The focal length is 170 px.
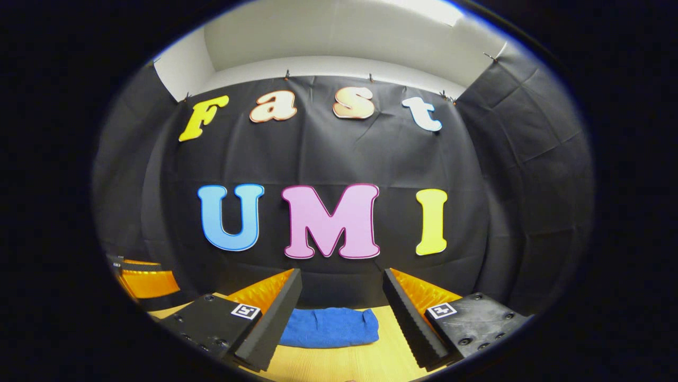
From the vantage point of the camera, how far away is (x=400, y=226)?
63.4 centimetres

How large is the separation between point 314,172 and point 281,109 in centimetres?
44.0

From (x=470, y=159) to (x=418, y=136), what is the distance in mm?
401

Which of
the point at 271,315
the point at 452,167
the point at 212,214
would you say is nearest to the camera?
the point at 271,315

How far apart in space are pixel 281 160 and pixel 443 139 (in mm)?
862

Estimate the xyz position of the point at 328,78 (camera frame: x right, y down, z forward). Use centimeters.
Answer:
(-7.3, -82.1, 80.8)

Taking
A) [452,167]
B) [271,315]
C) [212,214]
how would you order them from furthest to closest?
[452,167], [212,214], [271,315]

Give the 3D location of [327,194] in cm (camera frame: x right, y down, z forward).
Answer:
(-4.8, -0.4, 62.8)

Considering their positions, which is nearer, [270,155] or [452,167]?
[270,155]

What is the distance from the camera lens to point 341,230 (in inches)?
23.90

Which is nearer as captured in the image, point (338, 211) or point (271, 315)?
point (271, 315)

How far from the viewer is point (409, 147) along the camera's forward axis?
28.60 inches

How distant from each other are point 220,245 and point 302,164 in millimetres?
526

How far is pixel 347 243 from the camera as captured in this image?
0.600 m

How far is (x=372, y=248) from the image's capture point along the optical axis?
1.982 feet

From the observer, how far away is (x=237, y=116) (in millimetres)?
653

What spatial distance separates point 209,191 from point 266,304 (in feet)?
2.341

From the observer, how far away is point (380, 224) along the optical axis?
62.8 centimetres

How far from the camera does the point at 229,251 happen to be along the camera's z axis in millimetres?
562

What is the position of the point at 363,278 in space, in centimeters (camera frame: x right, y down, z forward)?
(9.4, 37.4, 59.6)

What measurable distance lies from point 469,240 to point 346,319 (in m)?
0.733

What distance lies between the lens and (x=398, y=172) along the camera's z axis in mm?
684

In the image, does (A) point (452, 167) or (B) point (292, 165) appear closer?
(B) point (292, 165)
